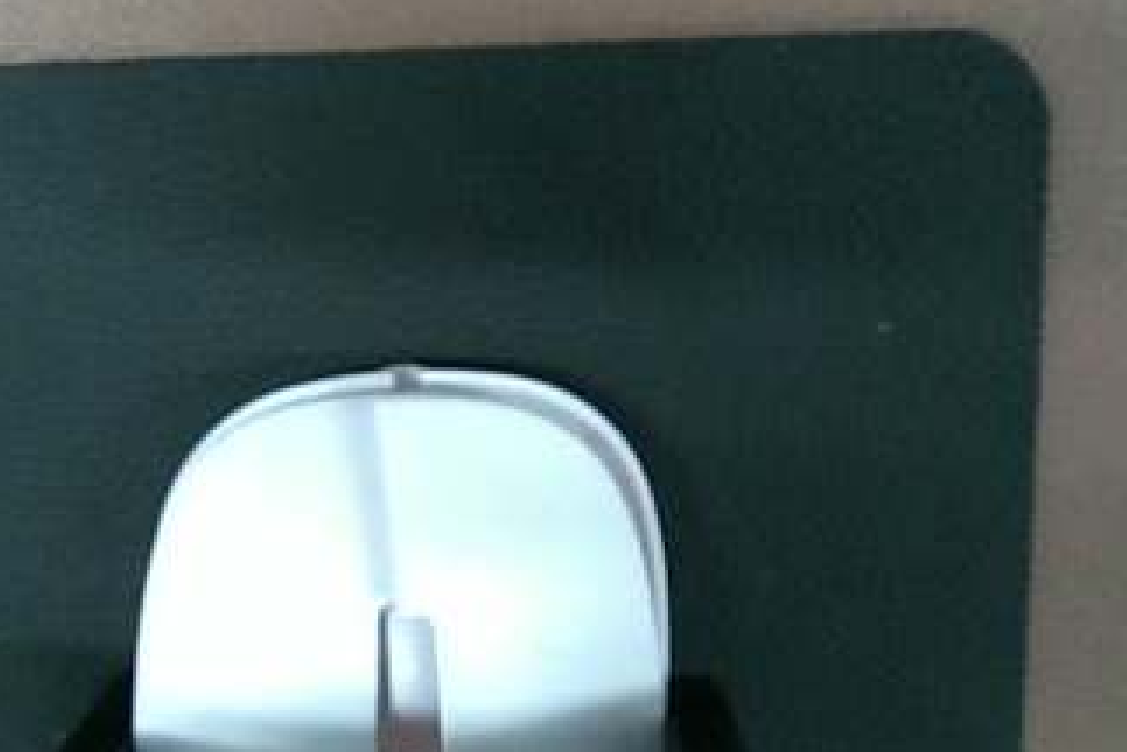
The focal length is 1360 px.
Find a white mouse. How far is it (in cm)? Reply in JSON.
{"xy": [404, 645], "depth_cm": 14.6}
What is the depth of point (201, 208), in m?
0.150
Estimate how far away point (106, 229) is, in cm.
15.0
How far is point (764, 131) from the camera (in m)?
0.149
